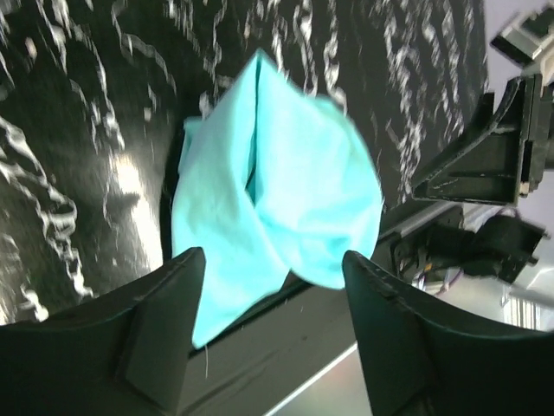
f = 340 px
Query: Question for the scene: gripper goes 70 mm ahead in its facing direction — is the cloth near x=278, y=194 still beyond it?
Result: Yes.
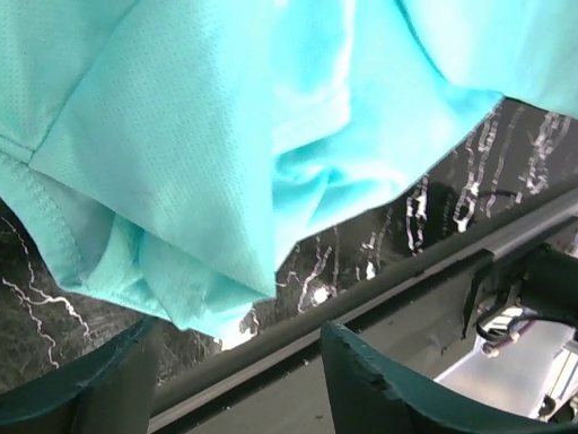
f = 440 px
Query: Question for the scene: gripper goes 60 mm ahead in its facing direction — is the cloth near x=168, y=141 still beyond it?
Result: No.
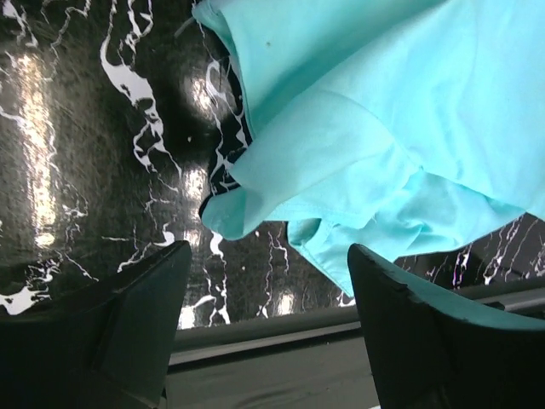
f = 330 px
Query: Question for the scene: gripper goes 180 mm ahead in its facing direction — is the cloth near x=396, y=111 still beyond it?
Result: No.
